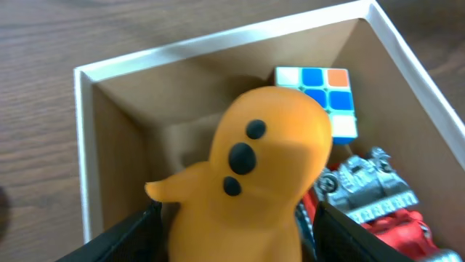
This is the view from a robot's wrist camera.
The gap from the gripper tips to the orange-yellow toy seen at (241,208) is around 5 mm.
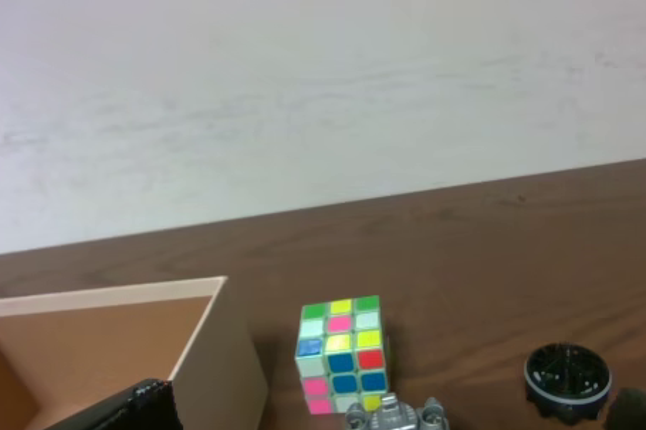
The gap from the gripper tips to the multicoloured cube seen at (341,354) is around 190 mm.
